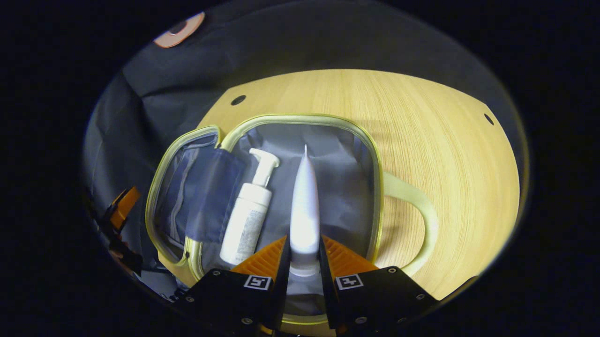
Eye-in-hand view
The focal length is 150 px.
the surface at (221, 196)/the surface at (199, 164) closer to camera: surface at (221, 196)
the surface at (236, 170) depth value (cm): 20.8
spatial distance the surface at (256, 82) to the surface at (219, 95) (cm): 15.7
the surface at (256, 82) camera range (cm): 38.6
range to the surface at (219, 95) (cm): 42.0
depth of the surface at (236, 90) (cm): 39.8
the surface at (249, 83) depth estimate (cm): 39.5
